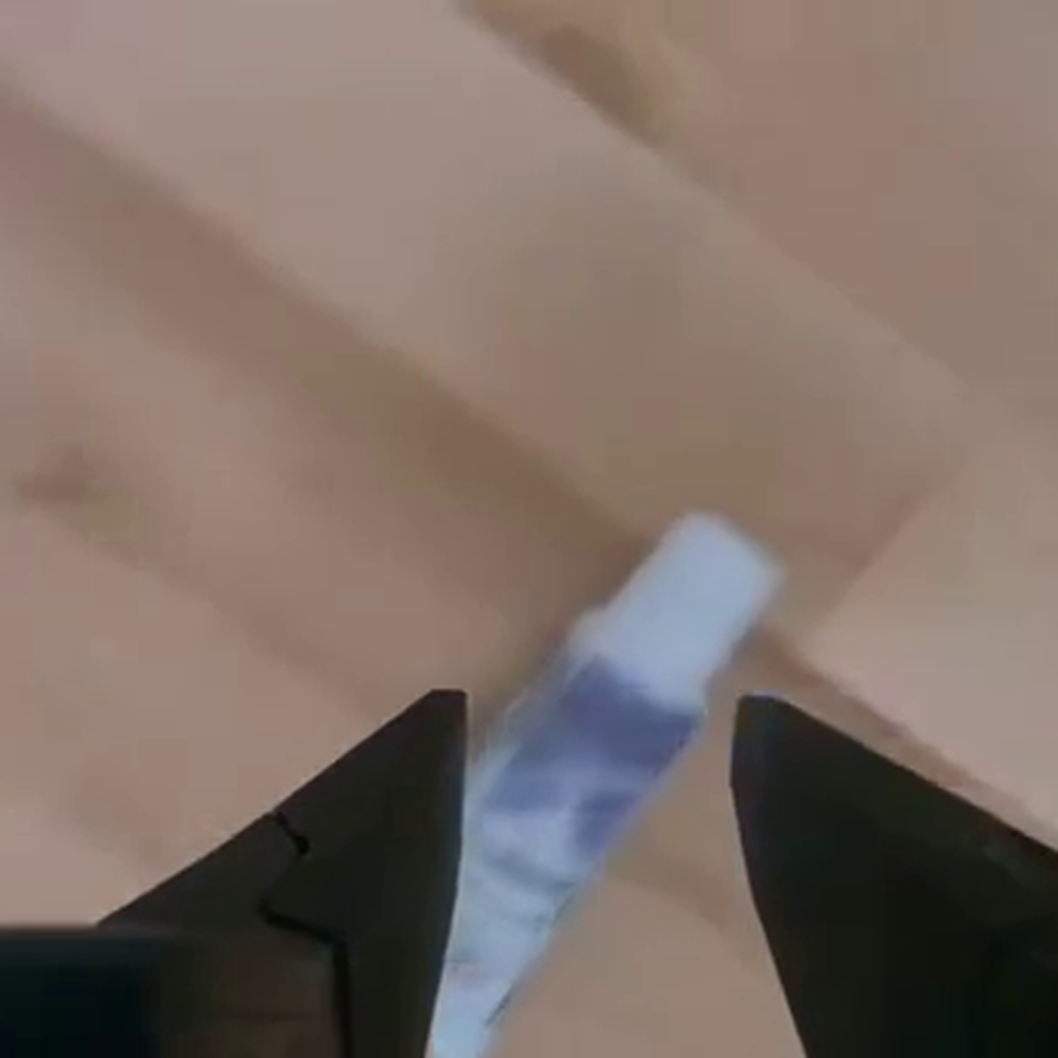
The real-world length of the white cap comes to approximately 1 inch.
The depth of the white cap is 5 inches.
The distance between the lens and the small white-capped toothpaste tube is 5 inches.
